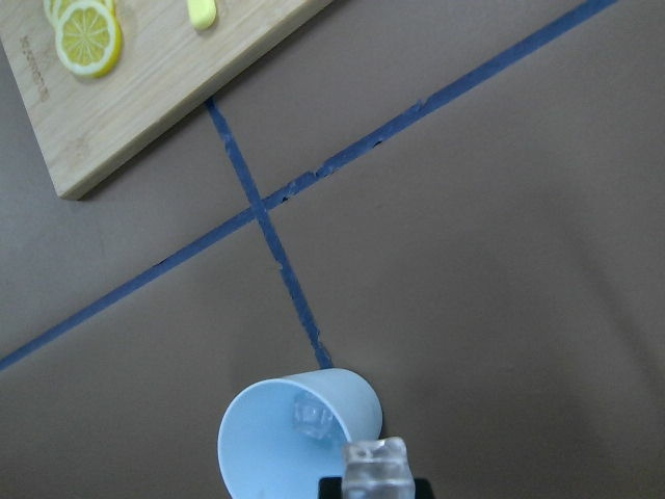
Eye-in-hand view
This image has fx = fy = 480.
Which one is farther, camera-wise: pixel (64, 53) or pixel (541, 40)?
pixel (64, 53)
depth of pixel (474, 251)
29.0 centimetres
For this image, determine the depth of pixel (255, 140).
34.9 centimetres
does pixel (186, 254) sit further than 72 centimetres away from the lens
True or false?
false
What's the z-distance of pixel (255, 147) from the camera?
34.9 centimetres
Distance of pixel (125, 253) from the lens?
39.0 centimetres
